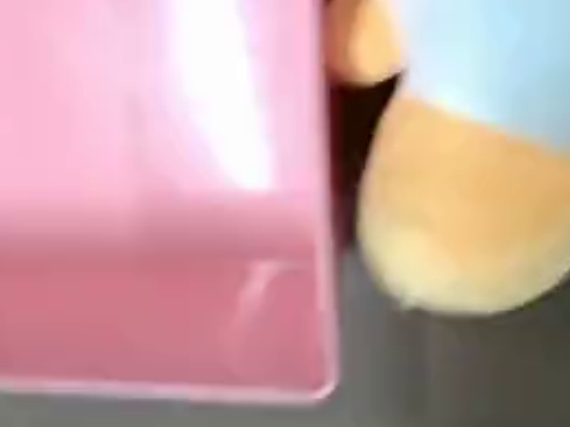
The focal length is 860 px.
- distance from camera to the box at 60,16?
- 41.2 cm
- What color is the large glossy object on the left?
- It is pink.
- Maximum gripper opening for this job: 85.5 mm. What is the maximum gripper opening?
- 85.5 mm
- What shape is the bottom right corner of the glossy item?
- It is slightly rounded.
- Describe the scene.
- A glossy pink object with a bright reflection fills the left side of a blurry close-up. On the right is a rounded orange and pale yellow object with a light blue area above it. The surface below is dark grey.
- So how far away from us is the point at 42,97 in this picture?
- 43.4 cm
